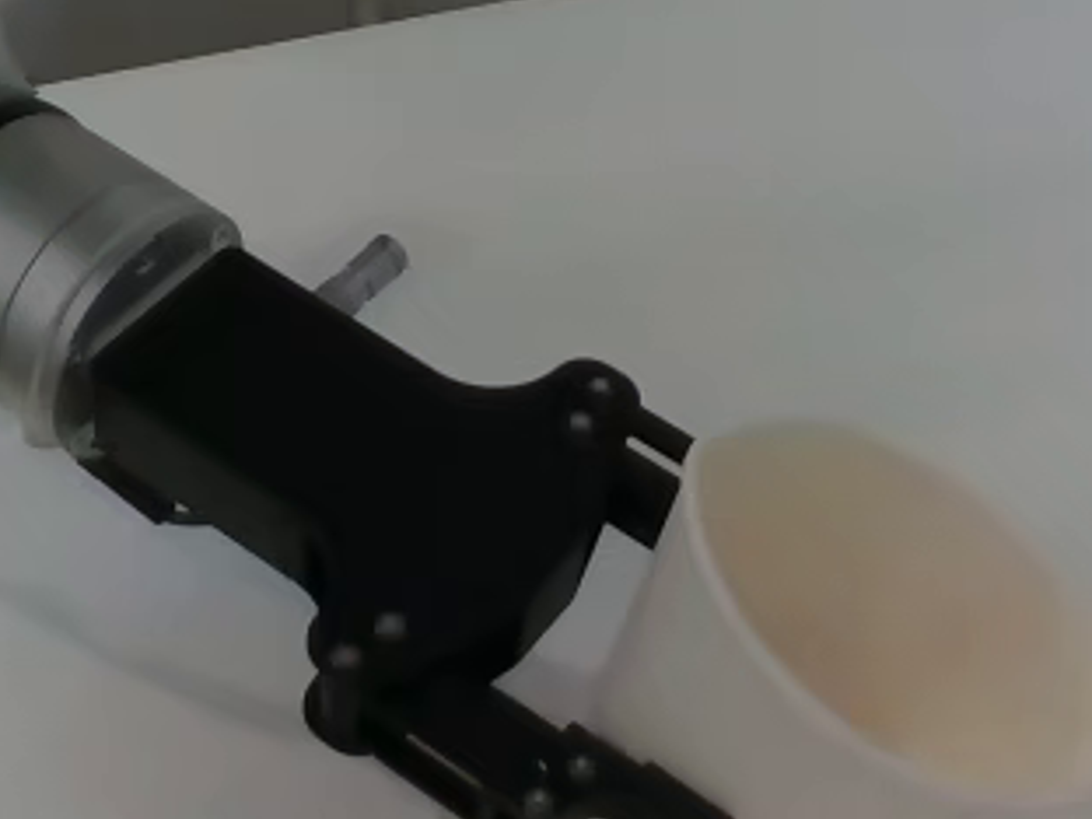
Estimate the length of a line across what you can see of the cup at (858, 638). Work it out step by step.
True span ≈ 8.9 cm
Edge pixels: (601, 724), (1053, 574)
Span in the image = √((1053 − 601)² + (724 − 574)²) = 476 px
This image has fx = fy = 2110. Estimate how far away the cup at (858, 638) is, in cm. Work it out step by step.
Distance = focal length × true span / span in the image = 2110 × 8.9 / 476 = 39.5 cm
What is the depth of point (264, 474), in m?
0.371
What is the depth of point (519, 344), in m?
0.594
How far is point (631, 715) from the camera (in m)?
0.373
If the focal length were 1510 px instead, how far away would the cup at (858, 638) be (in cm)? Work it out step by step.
Distance = focal length × true span / span in the image = 1510 × 8.9 / 476 = 28.2 cm
